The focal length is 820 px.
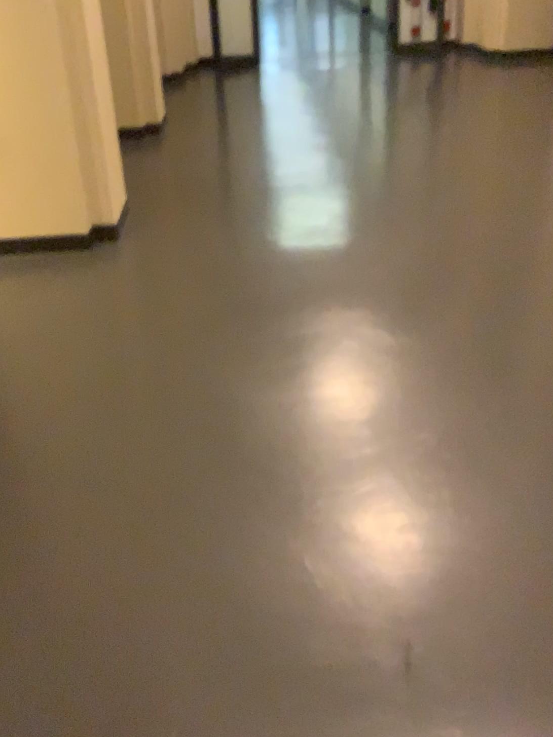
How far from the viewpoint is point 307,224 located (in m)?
4.45

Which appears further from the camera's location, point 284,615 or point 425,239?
point 425,239

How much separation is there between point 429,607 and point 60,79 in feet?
10.2

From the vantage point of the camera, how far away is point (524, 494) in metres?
2.27

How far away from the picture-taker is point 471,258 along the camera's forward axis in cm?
387

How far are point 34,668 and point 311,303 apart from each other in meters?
2.06

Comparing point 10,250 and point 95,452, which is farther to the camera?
point 10,250

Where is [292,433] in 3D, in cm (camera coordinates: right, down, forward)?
(5, 20, 259)

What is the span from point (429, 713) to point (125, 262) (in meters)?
2.92

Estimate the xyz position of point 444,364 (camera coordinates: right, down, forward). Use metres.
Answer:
(0.60, -0.01, 2.94)

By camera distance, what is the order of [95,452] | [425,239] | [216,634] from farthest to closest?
1. [425,239]
2. [95,452]
3. [216,634]

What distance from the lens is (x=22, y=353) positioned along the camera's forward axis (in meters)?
3.18

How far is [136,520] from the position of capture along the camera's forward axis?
7.34ft

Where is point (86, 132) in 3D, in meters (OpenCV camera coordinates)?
(-0.96, -1.20, 4.09)

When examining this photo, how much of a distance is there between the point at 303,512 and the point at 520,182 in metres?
3.27

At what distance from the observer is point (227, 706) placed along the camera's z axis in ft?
5.51

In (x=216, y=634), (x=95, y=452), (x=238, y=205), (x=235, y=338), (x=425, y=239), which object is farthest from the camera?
(x=238, y=205)

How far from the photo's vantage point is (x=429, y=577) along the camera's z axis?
199cm

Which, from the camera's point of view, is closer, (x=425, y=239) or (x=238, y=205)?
(x=425, y=239)

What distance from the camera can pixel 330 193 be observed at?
16.0 ft

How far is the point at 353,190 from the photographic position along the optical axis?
4895 mm

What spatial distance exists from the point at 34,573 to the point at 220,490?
22.1 inches

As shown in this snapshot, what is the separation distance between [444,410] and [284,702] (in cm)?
125
